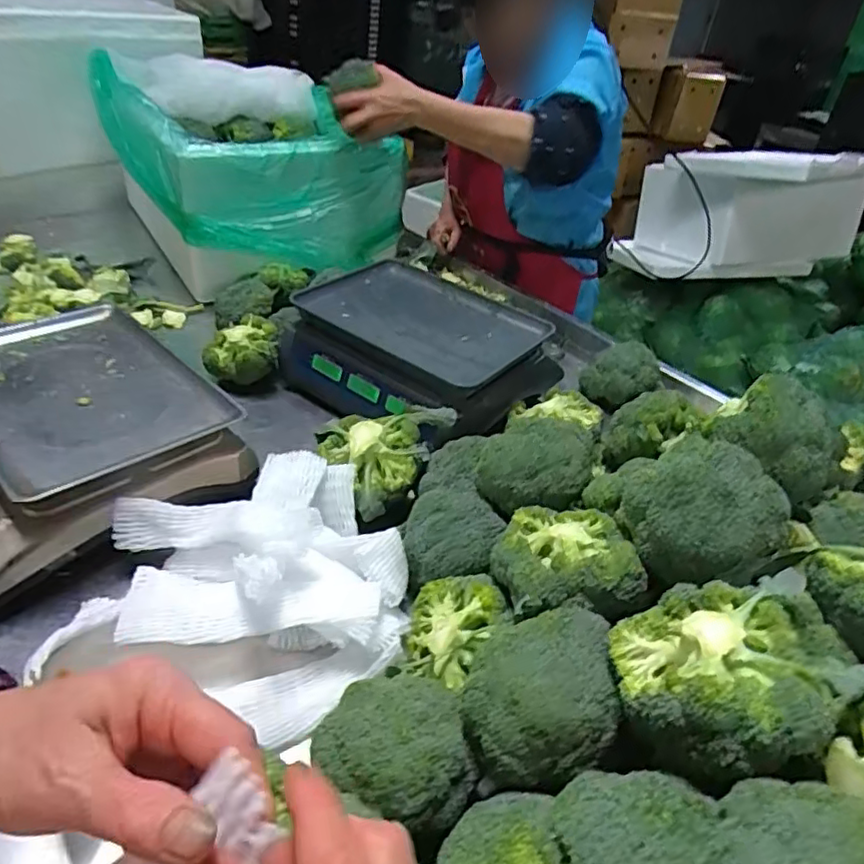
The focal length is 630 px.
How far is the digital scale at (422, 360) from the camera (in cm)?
95.3
